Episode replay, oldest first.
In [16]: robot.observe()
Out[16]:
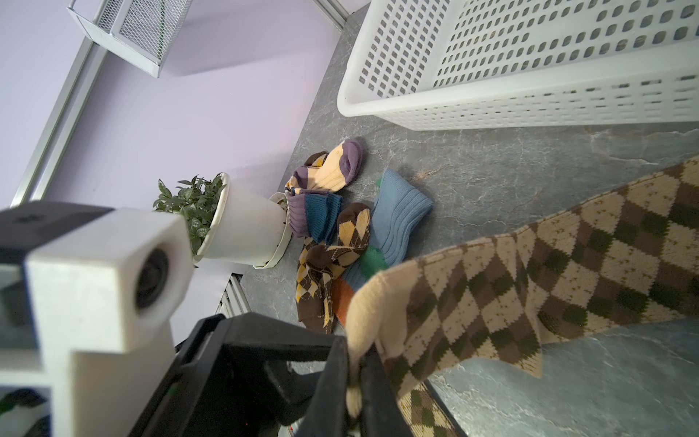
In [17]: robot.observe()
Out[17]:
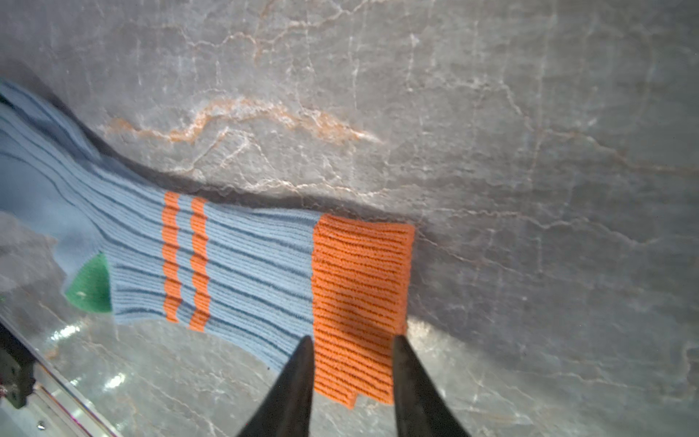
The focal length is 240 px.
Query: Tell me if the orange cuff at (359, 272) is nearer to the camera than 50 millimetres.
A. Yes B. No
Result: B
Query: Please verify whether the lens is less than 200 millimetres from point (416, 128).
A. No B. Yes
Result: B
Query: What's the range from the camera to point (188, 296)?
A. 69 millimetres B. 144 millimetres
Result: B
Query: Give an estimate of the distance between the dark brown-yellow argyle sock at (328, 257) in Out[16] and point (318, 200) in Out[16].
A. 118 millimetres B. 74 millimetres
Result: A
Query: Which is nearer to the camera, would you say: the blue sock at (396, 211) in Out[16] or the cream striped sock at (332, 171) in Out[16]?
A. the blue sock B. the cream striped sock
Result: A
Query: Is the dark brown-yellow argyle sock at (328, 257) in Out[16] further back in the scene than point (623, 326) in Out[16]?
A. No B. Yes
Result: B
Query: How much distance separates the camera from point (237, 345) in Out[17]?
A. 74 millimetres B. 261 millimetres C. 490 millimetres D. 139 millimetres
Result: D
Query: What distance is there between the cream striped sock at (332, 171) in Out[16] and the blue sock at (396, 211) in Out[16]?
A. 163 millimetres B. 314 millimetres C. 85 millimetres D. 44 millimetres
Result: A
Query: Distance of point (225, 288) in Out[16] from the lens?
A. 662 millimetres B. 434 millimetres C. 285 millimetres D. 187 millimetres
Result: A
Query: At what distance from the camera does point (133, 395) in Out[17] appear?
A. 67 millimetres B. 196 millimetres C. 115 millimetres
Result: B
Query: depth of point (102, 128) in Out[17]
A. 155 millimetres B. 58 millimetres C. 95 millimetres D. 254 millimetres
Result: A
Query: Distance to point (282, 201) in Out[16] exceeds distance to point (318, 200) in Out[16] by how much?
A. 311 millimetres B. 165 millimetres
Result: B
